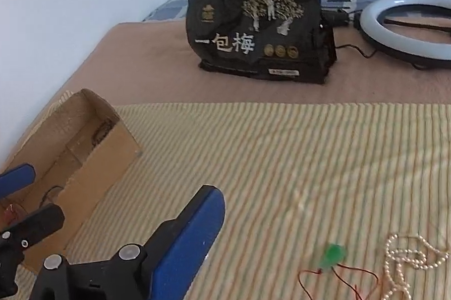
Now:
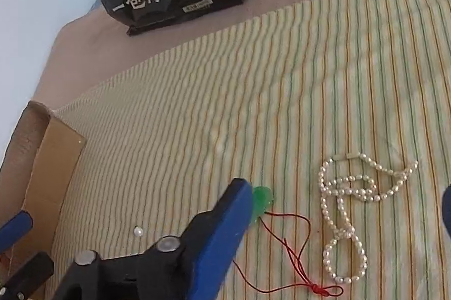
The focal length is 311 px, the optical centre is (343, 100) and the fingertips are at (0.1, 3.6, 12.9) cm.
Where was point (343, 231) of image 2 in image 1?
[399, 286]
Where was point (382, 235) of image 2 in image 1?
[425, 292]
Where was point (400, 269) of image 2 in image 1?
out of view
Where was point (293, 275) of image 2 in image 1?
out of view
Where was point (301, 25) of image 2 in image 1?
[379, 124]
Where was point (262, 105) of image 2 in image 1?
[343, 182]
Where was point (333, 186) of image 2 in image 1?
[395, 254]
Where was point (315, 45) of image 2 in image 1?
[391, 145]
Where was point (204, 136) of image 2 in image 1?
[286, 192]
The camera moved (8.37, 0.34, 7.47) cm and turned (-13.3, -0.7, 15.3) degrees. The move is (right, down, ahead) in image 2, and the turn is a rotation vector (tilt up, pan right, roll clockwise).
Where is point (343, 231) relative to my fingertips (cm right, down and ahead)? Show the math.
Match in image 1: (399, 286)
Lens distortion: too large to triangulate
Estimated depth ≈ 18.3 cm
Right of the camera ≈ 0.0 cm
Down from the camera ≈ 8.2 cm
From the fingertips = (right, down, depth) - fingertips = (0.0, 8.2, 18.3) - (0.1, 3.6, 12.9) = (-0.1, 4.6, 5.4) cm
Between the fingers? no
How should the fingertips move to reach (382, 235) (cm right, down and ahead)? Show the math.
Match in image 1: (425, 292)
Lens distortion: too large to triangulate
Estimated depth ≈ 17.7 cm
Right of the camera ≈ 2.4 cm
Down from the camera ≈ 8.3 cm
From the fingertips = (right, down, depth) - fingertips = (2.4, 8.3, 17.7) - (0.1, 3.6, 12.9) = (2.3, 4.7, 4.8) cm
Between the fingers? no
